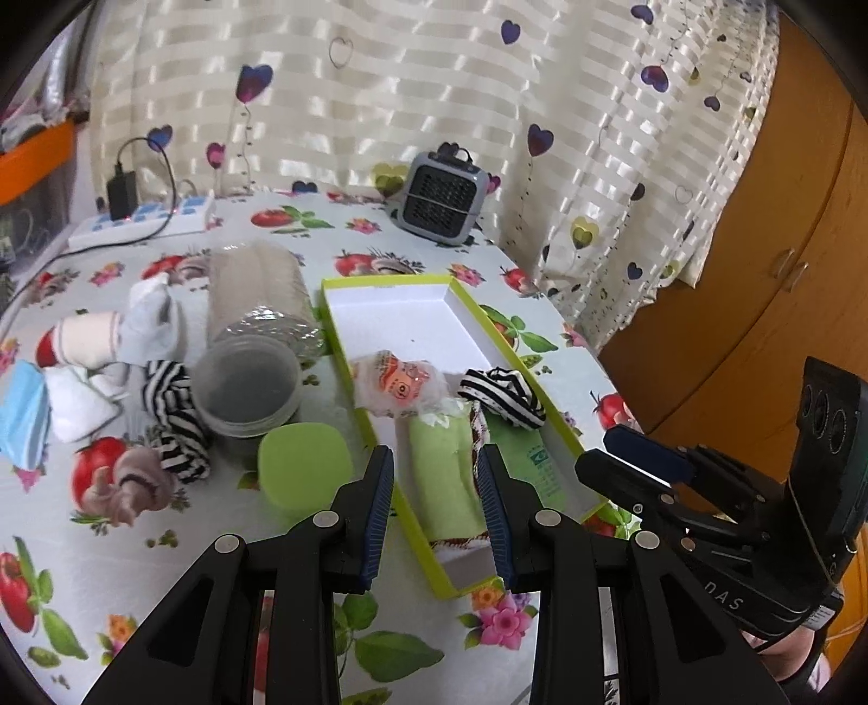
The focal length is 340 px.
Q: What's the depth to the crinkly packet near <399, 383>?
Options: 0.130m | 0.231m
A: 0.231m
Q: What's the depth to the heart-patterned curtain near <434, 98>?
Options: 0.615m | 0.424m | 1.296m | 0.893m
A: 0.424m
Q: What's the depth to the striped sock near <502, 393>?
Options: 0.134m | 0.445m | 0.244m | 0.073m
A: 0.244m
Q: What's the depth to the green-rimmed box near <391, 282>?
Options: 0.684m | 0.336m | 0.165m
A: 0.336m
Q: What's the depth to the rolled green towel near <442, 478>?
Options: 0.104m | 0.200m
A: 0.200m
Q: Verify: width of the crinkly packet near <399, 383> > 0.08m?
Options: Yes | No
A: No
